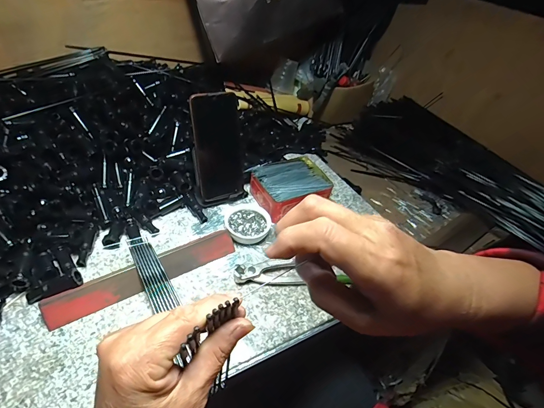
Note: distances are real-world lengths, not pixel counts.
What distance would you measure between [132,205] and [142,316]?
0.197 meters

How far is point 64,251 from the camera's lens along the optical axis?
43.3cm

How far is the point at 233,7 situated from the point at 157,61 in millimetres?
190

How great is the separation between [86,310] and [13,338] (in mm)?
83

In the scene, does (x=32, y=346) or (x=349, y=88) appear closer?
(x=32, y=346)

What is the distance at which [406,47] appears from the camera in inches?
32.72

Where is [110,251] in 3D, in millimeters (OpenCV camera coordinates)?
(-243, 72, 459)

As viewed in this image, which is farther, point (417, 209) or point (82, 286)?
point (417, 209)

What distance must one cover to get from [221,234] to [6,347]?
0.300m

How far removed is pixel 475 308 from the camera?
21.3cm

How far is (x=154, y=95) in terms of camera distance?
24.99 inches

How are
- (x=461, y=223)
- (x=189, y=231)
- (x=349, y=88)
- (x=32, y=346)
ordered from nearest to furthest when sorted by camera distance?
1. (x=32, y=346)
2. (x=189, y=231)
3. (x=461, y=223)
4. (x=349, y=88)

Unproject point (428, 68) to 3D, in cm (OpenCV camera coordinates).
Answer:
(36.1, -31.3, 80.0)

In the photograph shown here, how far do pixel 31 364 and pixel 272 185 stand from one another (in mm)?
415

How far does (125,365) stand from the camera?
15.5cm

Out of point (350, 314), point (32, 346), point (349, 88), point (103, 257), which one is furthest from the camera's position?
point (349, 88)

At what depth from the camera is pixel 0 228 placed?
0.406 m

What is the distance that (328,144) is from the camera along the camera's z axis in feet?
2.700

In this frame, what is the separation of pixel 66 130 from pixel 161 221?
22.2 centimetres

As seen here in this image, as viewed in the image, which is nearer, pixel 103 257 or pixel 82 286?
pixel 82 286

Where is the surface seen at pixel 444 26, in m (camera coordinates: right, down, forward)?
(0.368, -0.379, 0.747)

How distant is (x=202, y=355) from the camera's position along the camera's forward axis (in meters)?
0.185

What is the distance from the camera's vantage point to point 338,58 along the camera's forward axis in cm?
78.4
